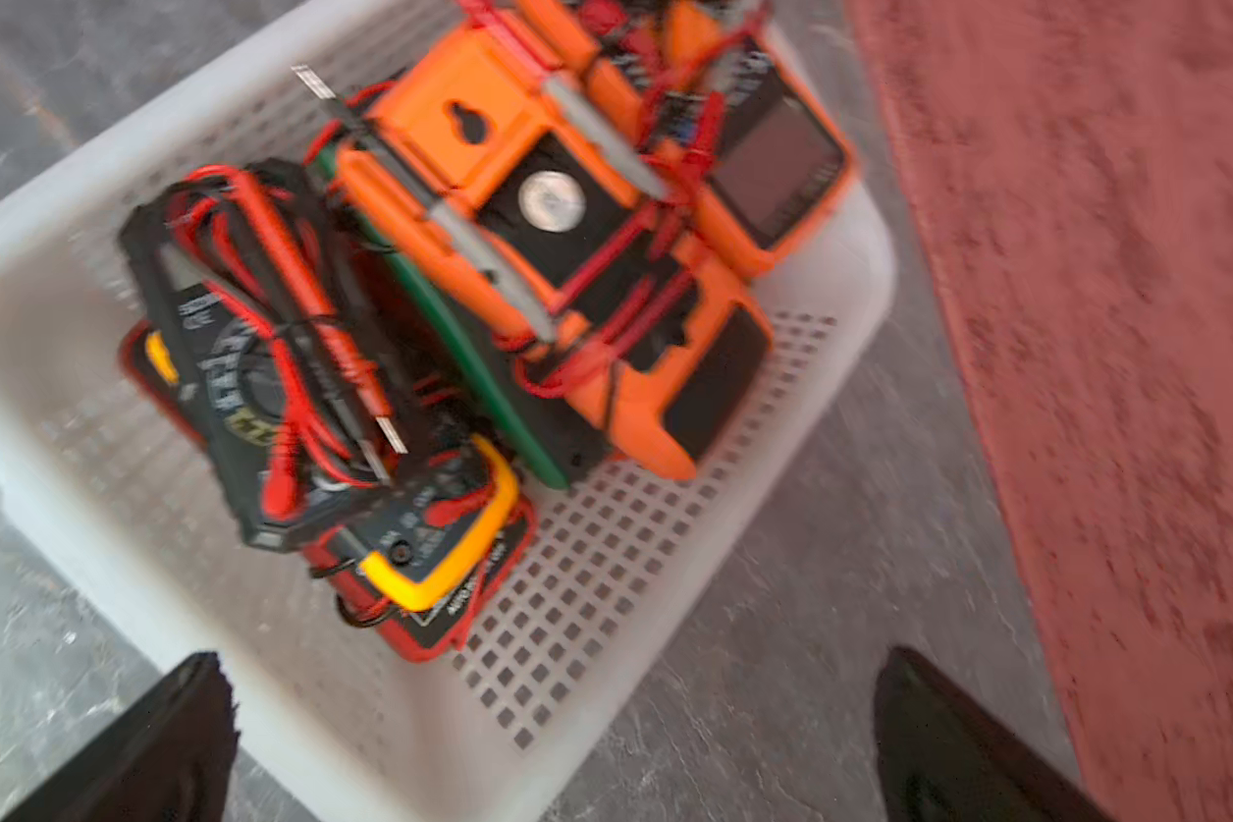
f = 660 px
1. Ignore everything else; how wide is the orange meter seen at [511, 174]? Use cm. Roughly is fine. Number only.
7
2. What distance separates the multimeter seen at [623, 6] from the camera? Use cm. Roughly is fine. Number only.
27
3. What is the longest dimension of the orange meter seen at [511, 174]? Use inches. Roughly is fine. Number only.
6
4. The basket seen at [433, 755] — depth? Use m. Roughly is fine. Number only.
0.27
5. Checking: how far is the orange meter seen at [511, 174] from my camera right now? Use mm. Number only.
231
